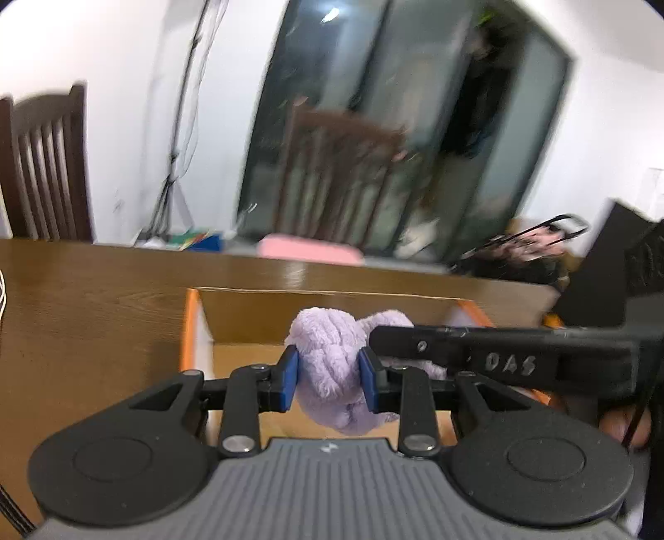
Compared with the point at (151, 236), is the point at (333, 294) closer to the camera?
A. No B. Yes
B.

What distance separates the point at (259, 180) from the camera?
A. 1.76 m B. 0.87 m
A.

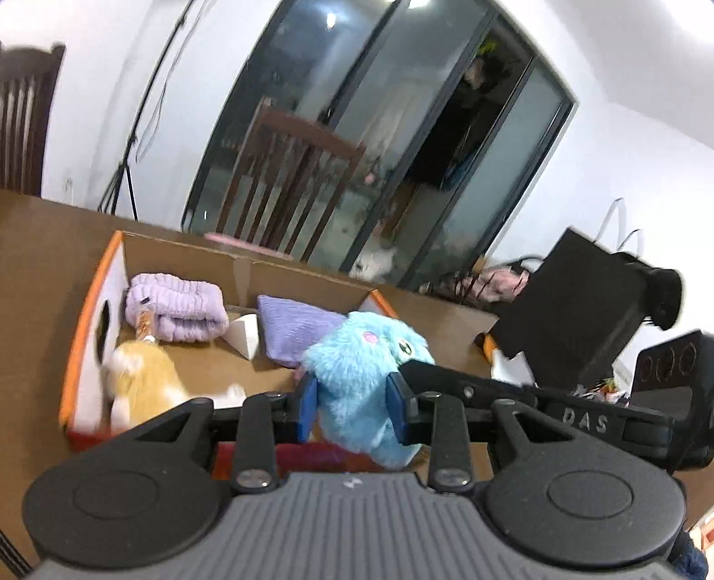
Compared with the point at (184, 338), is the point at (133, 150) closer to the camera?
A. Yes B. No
B.

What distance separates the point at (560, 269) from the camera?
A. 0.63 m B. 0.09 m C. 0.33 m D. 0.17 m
A.

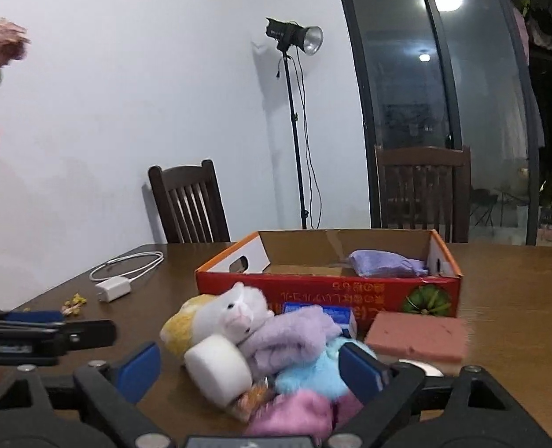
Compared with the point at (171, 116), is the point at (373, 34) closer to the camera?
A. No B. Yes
A.

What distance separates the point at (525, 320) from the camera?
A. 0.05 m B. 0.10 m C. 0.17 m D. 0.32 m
D.

